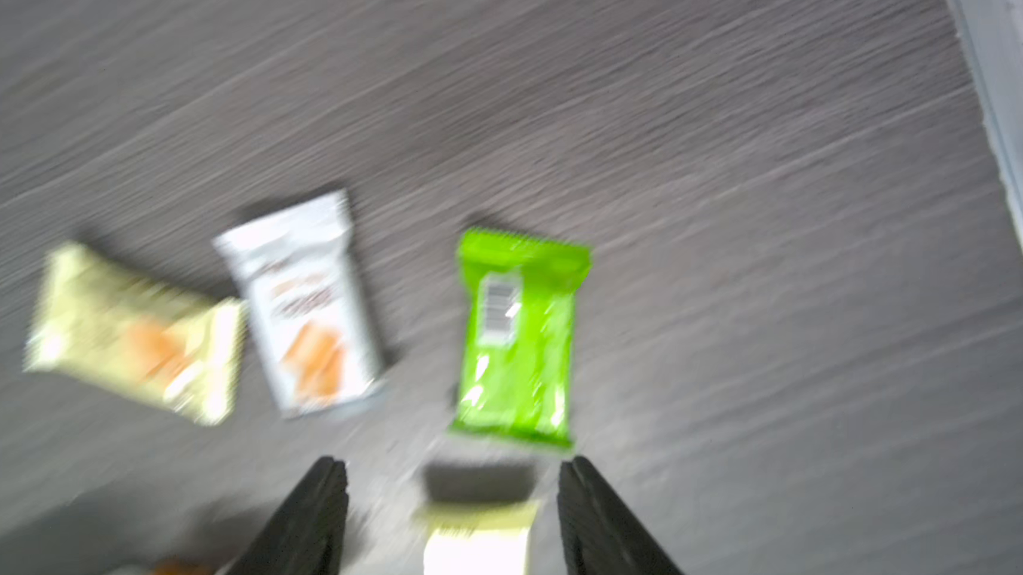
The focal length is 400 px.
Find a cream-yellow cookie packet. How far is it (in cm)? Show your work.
Pixel: (123, 331)
Edges: (38, 302), (238, 364)
Apparent span = √((238 - 38)² + (364 - 302)²) = 209 px
Physical span ≈ 9.5 cm
Depth = focal length × physical span / apparent span = 400 × 9.5 / 209 = 18.2 cm
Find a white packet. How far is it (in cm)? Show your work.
Pixel: (287, 252)
Edges: (277, 212), (347, 401)
Apparent span = √((347 - 277)² + (401 - 212)²) = 202 px
Physical span ≈ 8.3 cm
Depth = focal length × physical span / apparent span = 400 × 8.3 / 202 = 16.4 cm
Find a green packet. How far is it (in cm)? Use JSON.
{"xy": [522, 274], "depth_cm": 16.6}
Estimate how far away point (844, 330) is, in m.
0.166
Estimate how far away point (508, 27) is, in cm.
16.8
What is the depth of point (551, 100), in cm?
16.9
